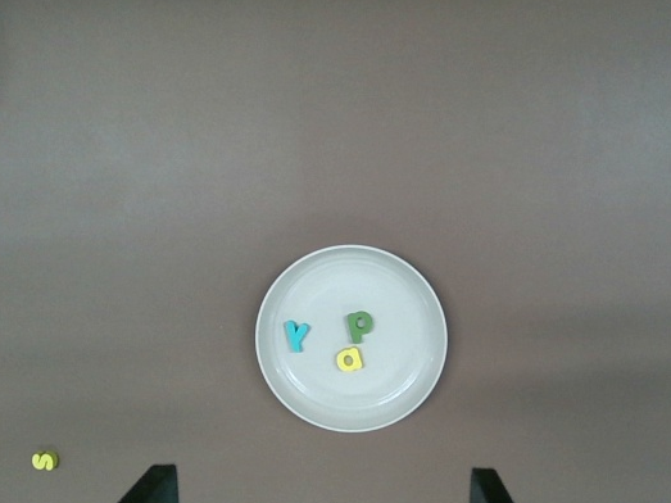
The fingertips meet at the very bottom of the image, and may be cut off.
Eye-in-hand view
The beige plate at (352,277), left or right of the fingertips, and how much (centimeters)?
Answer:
right by 0.5cm
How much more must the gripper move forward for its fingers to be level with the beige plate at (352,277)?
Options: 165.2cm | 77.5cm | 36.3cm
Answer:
36.3cm
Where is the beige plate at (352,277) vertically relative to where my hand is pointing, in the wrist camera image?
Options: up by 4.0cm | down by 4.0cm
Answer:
up by 4.0cm
